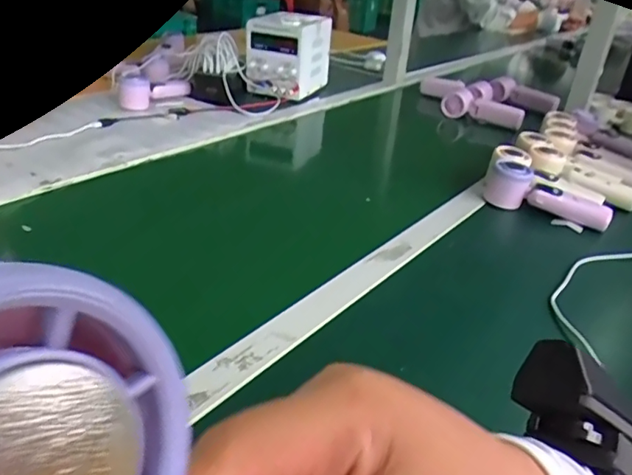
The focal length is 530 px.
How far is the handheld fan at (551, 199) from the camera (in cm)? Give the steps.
Opposite edges: (485, 177), (611, 219)
True size ≈ 19.1 cm
Size in pixels = √((611 − 485)² + (219 − 177)²) = 133 px
Distance = focal length × true size / size in pixels = 530 × 19.1 / 133 = 76.1 cm
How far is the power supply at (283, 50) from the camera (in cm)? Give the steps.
Opposite edges: (288, 11), (288, 100)
True size ≈ 19.7 cm
Size in pixels = 100 − 11 = 89 px
Distance = focal length × true size / size in pixels = 530 × 19.7 / 89 = 117.3 cm
